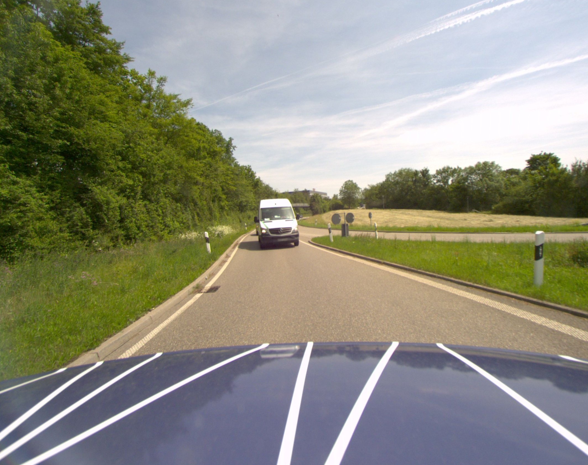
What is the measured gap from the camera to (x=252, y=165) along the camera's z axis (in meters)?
69.1

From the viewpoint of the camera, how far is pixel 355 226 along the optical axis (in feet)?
85.7

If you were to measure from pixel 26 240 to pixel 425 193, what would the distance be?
6788cm

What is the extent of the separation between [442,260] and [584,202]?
130ft

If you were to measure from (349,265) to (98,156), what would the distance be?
12419mm

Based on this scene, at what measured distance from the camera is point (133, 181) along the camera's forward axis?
1604 centimetres

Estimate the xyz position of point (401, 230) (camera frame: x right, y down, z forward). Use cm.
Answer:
(885, -16, 1998)

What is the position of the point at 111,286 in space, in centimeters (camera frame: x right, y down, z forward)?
(-447, 129, 665)

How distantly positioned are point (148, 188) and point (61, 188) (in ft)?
17.4

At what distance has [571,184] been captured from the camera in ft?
99.4

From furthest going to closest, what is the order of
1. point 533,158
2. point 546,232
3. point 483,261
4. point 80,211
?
point 533,158 → point 546,232 → point 80,211 → point 483,261

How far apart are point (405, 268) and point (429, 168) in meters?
64.3

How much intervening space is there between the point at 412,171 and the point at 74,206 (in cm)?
7035

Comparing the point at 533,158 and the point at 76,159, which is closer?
the point at 76,159

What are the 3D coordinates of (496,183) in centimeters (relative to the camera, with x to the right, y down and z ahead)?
(3655, -876, 4237)

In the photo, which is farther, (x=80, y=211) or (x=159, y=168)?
(x=159, y=168)

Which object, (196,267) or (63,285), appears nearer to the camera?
(63,285)

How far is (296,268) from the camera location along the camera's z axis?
311 inches

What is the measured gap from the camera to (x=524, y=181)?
3655cm

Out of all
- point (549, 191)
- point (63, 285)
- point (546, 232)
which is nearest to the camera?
point (63, 285)

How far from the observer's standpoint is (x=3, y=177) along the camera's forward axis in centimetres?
880

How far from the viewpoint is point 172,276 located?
6.37 metres

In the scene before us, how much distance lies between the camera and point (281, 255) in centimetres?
1108
